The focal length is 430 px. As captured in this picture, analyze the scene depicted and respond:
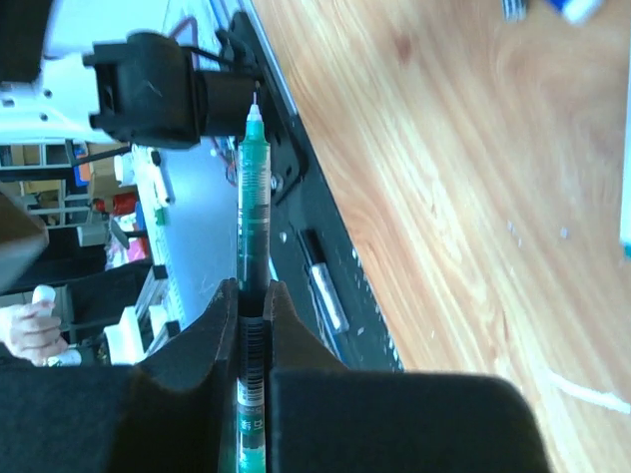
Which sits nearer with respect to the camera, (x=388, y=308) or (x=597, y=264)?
(x=597, y=264)

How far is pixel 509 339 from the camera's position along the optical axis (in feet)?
0.77

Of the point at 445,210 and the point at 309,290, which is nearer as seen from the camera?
the point at 445,210

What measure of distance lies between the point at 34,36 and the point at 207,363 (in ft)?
0.34

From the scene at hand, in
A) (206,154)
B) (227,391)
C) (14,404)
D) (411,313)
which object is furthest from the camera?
(206,154)

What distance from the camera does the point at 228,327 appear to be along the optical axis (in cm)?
9.7

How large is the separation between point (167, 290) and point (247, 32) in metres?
0.53

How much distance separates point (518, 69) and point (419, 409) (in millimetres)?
223

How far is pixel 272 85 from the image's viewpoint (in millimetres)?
392

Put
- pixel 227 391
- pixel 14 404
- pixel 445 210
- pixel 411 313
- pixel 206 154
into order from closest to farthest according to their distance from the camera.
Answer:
1. pixel 14 404
2. pixel 227 391
3. pixel 445 210
4. pixel 411 313
5. pixel 206 154

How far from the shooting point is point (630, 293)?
0.618 feet

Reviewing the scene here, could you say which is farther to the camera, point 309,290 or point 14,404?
point 309,290

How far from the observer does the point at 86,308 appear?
182.6 centimetres

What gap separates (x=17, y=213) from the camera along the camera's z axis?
0.405 feet

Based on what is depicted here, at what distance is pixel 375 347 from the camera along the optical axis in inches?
12.72

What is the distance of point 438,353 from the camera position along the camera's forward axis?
0.903 feet

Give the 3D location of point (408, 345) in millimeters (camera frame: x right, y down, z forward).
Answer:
(62, 73, 296)

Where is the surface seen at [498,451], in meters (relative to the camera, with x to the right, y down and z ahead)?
(0.013, 0.015, 0.031)

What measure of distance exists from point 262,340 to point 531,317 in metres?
0.17

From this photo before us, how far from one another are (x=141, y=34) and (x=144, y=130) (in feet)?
0.25

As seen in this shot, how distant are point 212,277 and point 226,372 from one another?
534mm

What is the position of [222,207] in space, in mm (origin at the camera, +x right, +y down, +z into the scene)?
(-118, -37, 530)

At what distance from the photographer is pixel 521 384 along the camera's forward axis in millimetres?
232
